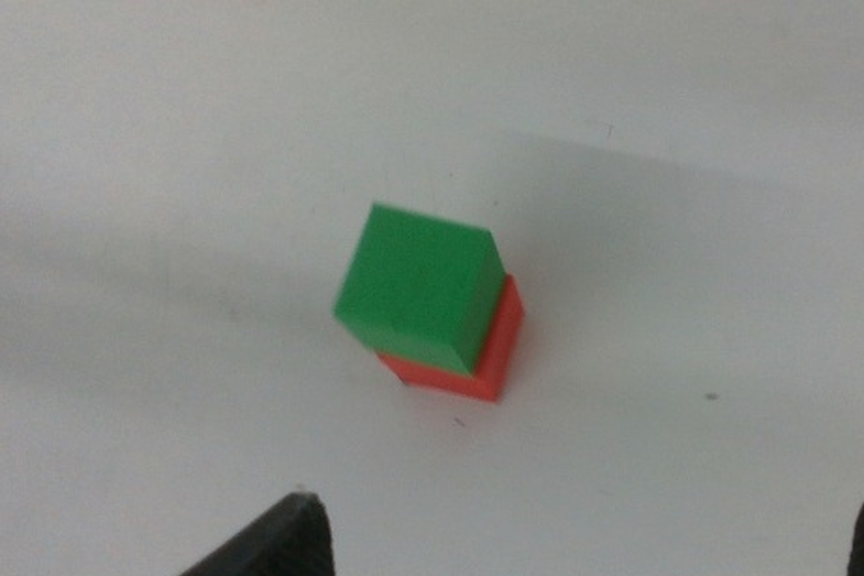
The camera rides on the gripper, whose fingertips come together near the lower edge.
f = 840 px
| fingers to the green cube forward along the gripper's pointing direction (meters) | 0.211 |
| sideways move to the green cube (meters; positive means right) | -0.052 |
